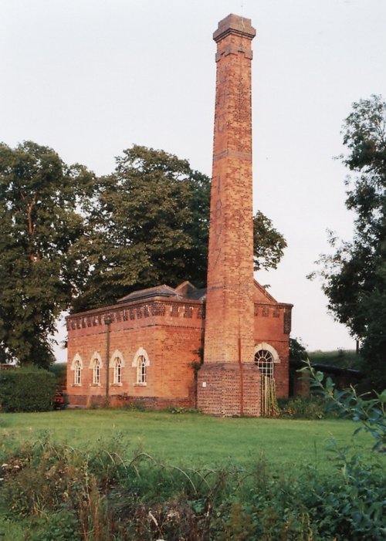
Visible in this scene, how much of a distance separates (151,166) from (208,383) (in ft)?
65.6

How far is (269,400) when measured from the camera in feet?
103

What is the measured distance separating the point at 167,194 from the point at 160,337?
1352 cm

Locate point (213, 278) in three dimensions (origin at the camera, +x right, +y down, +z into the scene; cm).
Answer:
(85, 35, 3105)

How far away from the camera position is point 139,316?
3500 centimetres

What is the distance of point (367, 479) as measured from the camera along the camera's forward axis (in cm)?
731

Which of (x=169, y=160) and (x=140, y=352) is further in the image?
(x=169, y=160)

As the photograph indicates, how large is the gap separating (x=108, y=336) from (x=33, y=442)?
25282 millimetres

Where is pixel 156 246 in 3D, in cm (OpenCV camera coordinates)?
(-216, -141, 4416)

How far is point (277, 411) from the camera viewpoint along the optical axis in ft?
102

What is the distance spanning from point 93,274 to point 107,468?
36.3 meters

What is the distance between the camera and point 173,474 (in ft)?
30.9

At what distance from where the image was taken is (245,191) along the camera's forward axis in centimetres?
3114

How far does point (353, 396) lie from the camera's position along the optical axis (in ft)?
20.6

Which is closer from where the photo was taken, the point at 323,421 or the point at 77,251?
the point at 323,421

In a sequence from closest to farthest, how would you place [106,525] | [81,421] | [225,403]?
[106,525] → [81,421] → [225,403]

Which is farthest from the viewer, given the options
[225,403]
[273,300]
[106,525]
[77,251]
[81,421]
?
[77,251]

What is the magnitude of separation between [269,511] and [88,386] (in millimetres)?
34476

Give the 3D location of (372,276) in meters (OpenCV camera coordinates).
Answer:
(9.15, 0.31, 38.28)

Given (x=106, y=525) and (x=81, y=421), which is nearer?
(x=106, y=525)

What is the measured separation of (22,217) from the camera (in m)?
45.8

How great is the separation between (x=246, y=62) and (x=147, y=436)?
742 inches

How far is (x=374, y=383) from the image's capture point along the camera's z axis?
34719 millimetres
